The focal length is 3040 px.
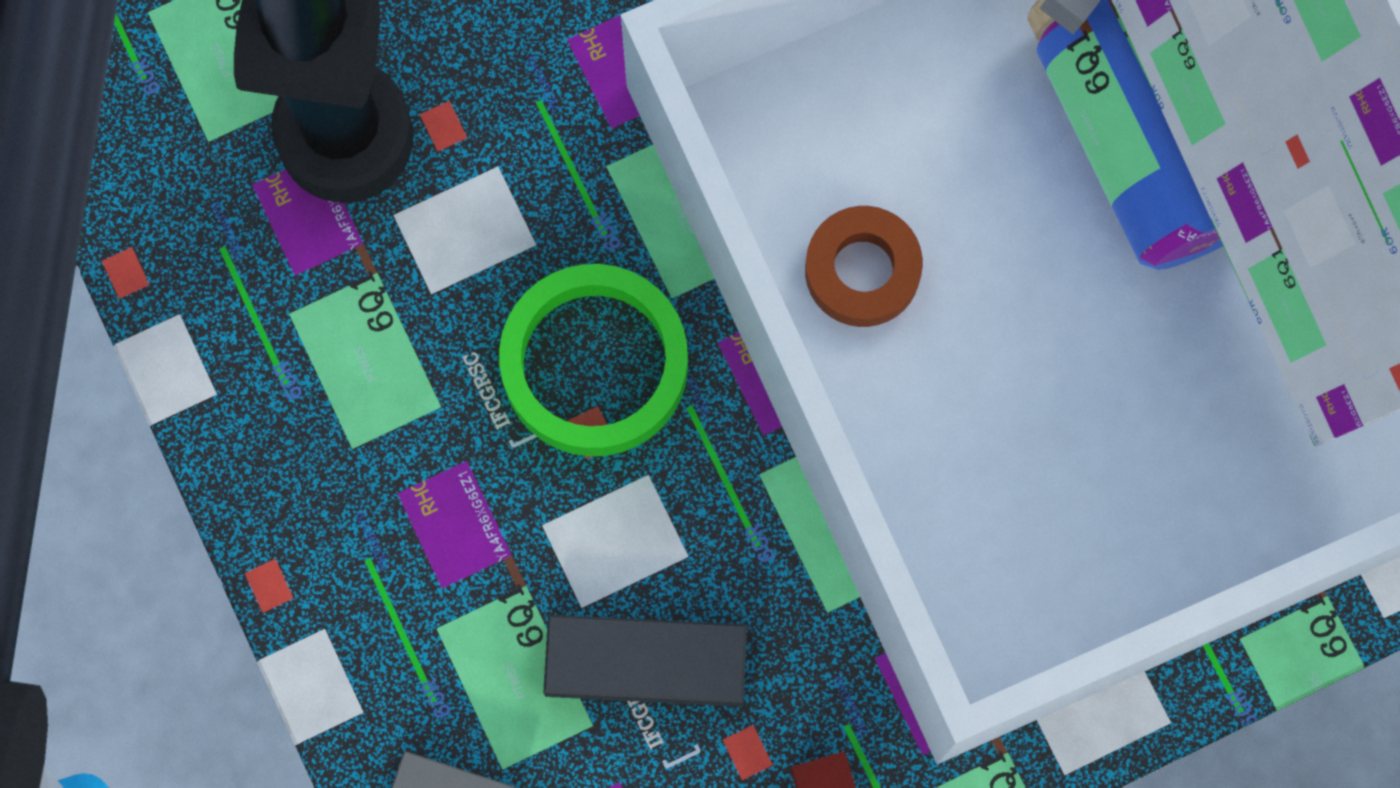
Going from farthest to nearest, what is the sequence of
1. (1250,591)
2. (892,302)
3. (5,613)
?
(892,302), (1250,591), (5,613)

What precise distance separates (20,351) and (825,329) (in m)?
0.718

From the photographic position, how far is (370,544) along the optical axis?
5.235 feet

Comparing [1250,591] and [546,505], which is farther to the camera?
[546,505]

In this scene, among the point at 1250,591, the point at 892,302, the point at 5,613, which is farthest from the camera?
the point at 892,302

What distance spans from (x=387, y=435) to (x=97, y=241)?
0.190 metres

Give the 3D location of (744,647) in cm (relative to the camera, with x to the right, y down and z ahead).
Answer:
(2.3, 13.0, 156.2)

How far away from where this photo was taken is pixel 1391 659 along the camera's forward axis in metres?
2.246

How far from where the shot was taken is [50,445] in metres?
2.281

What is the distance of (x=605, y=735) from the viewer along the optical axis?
157.5 cm

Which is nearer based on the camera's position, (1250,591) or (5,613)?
(5,613)

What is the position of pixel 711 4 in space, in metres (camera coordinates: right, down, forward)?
(0.006, -0.196, 1.530)

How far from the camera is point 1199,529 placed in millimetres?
1594

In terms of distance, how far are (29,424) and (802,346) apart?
59.7cm

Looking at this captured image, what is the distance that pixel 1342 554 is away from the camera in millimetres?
1473

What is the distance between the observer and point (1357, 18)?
1396 millimetres

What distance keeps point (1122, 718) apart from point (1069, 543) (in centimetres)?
9.5

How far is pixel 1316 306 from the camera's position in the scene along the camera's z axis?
1.490 metres

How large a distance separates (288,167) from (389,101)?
0.209 ft

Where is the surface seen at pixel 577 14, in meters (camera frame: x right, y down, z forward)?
(-0.067, -0.207, 1.655)

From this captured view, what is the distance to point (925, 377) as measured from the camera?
161.0 cm

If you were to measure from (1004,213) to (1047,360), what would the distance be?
8.3 cm

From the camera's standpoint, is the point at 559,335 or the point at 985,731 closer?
the point at 985,731
